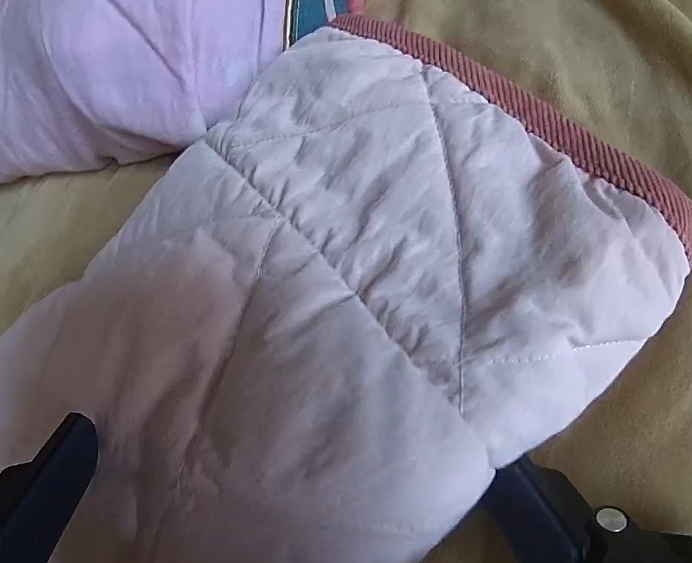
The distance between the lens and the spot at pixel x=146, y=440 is 106 mm.
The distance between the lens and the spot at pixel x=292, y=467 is 90 mm.
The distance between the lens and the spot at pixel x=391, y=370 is 92 mm.
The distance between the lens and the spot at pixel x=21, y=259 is 188 mm.
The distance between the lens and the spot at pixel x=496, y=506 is 89 mm.
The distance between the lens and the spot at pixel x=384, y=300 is 101 mm.
